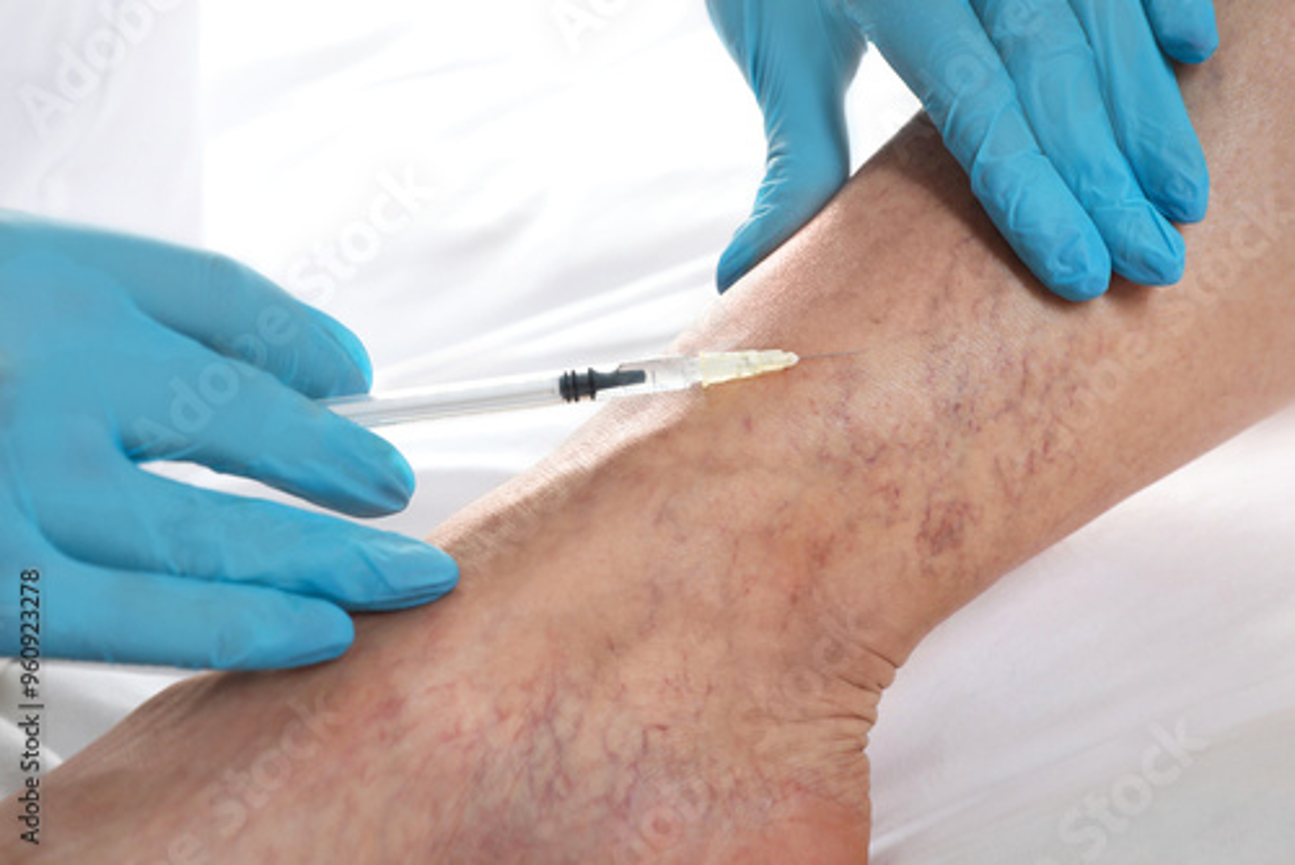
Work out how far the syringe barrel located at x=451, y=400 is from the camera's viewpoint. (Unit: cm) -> 39.6 cm
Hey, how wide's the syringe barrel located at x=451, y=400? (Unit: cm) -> 0.7 cm
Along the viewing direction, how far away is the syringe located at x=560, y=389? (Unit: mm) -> 401 mm
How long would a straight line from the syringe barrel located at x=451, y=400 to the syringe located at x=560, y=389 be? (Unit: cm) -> 2.3 cm
